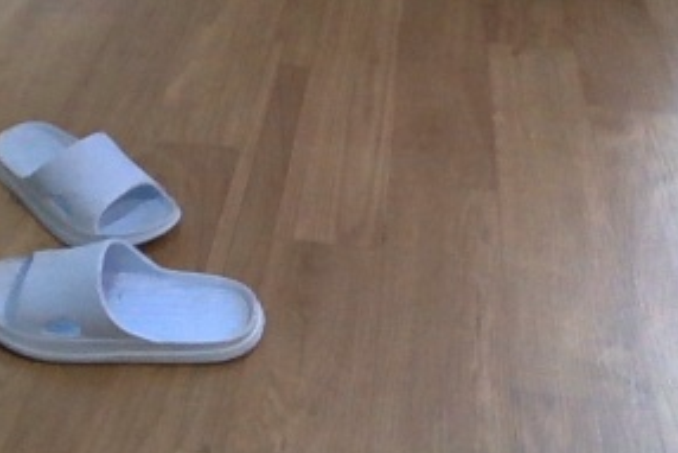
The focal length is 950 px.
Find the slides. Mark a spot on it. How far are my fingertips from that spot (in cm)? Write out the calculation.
Where the fingertips would meet: at (298, 334), depth ≈ 10.0 cm
Slides: at (84, 181), depth ≈ 87.9 cm
Ahead = object depth − fingertip depth = 87.9 − 10.0 = 77.9 cm
Right of the fingertips ≈ -13.8 cm
Down from the fingertips ≈ 3.2 cm
Distance = √(ahead² + right² + down²) = √(77.9² + (-13.8)² + 3.2²) = 79.2 cm
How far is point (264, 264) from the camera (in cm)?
85.3
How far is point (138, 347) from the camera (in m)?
0.74
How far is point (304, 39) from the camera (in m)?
1.21
